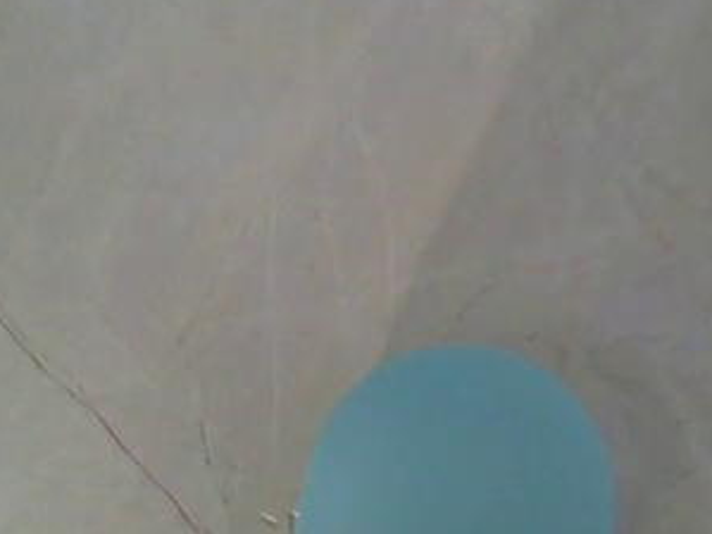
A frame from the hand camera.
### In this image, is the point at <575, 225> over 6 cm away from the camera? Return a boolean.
true

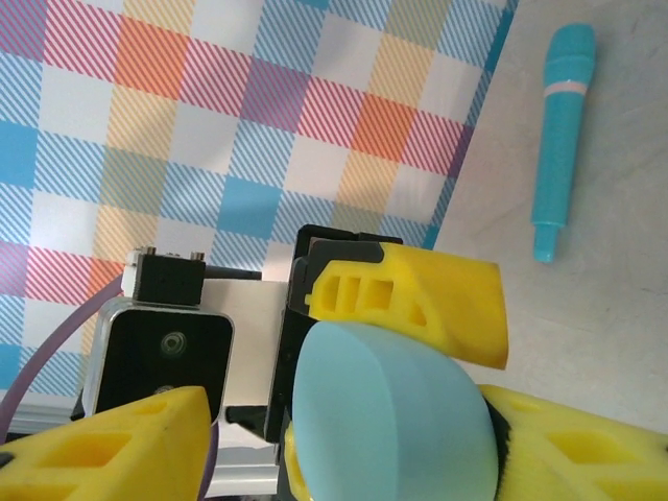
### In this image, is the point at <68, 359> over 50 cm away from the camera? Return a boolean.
true

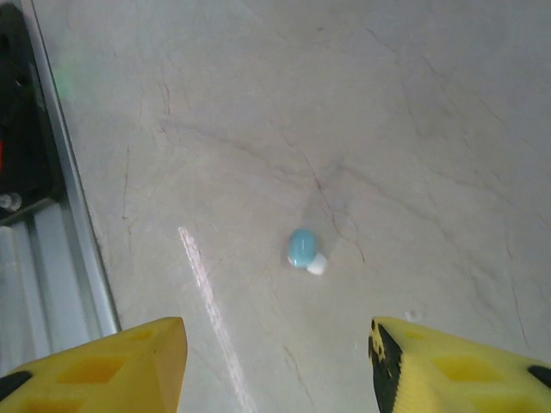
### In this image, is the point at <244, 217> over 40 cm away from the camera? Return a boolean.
false

